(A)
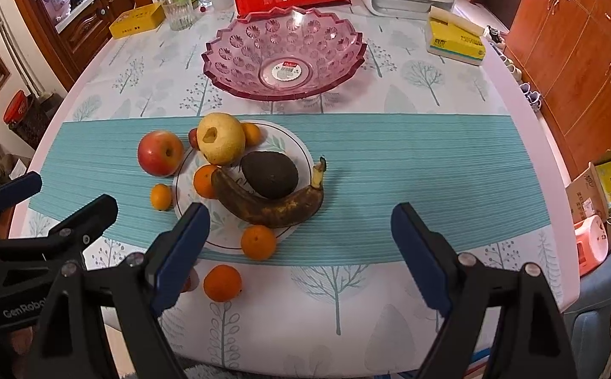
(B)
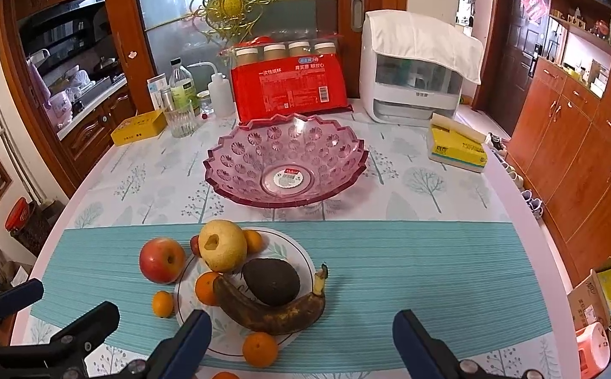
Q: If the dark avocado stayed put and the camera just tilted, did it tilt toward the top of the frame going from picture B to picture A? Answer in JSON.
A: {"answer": "no"}
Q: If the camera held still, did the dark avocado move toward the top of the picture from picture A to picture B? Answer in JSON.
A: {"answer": "no"}
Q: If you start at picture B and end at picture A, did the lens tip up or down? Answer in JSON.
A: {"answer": "down"}
